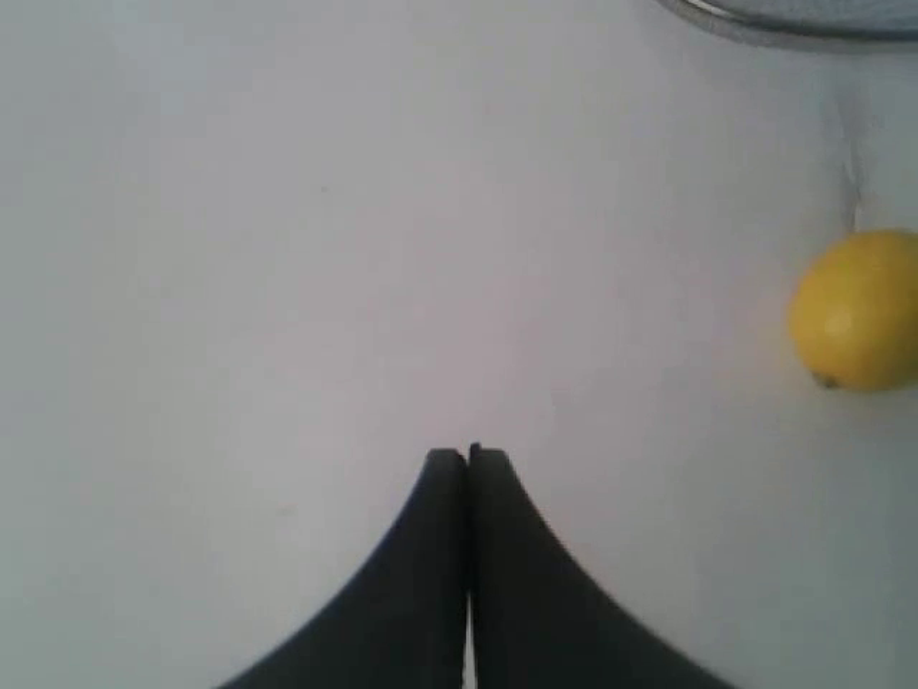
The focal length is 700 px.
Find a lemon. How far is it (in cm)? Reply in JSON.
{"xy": [852, 316], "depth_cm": 24.3}
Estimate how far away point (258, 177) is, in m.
0.343
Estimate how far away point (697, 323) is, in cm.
29.8
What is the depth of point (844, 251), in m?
0.259
